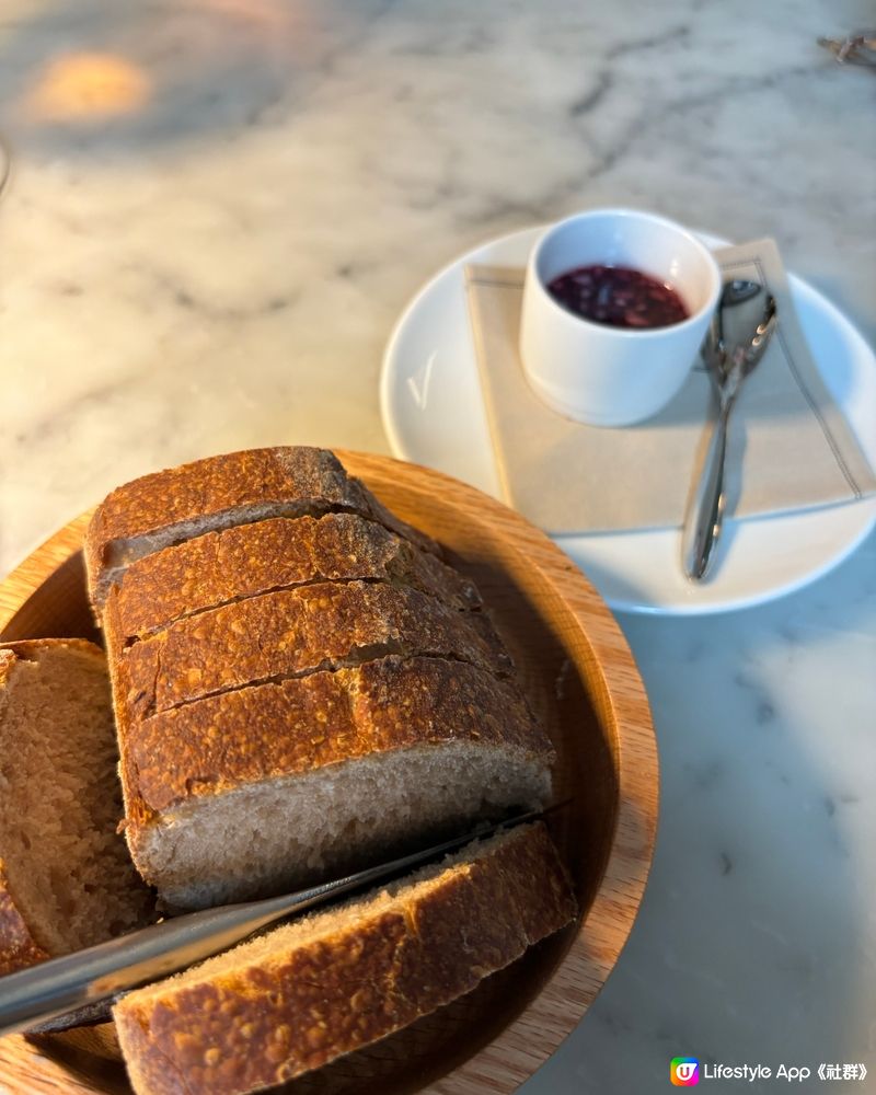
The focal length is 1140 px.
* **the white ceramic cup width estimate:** 3in
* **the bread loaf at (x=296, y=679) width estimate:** 4in
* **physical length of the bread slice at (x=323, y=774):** 4in
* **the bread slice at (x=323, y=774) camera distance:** 11in
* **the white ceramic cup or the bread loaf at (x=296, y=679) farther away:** The white ceramic cup
